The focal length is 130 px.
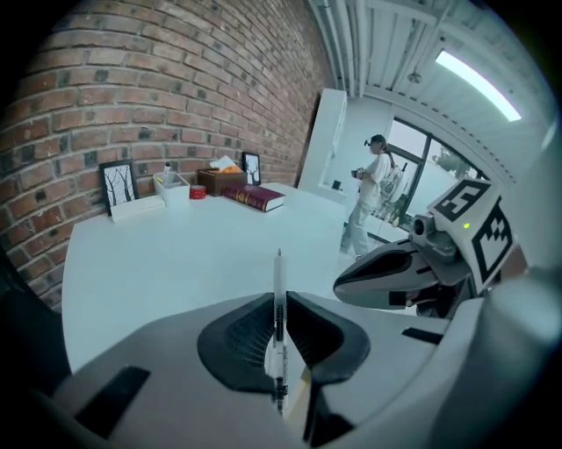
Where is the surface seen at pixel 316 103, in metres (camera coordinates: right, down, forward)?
(0.432, -1.466, 1.244)

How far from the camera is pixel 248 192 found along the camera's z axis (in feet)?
1.597

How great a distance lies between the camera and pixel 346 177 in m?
2.335

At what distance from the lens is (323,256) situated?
0.316 m

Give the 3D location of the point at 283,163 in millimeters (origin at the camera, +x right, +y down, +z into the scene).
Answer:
(23, -575, 1172)

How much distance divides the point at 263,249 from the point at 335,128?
157.8 centimetres

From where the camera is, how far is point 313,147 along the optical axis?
1.366 m

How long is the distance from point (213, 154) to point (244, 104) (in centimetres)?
32.1

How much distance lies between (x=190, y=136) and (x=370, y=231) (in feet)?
10.280

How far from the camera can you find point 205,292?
16.7 centimetres

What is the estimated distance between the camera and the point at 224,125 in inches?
20.06

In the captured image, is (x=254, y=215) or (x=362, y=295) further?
(x=254, y=215)

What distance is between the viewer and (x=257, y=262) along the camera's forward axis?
0.822ft

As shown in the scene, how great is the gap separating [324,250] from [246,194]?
334 millimetres

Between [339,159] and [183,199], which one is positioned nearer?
[183,199]

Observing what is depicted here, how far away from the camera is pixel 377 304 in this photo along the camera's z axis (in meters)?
0.097

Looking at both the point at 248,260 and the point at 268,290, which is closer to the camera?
the point at 268,290

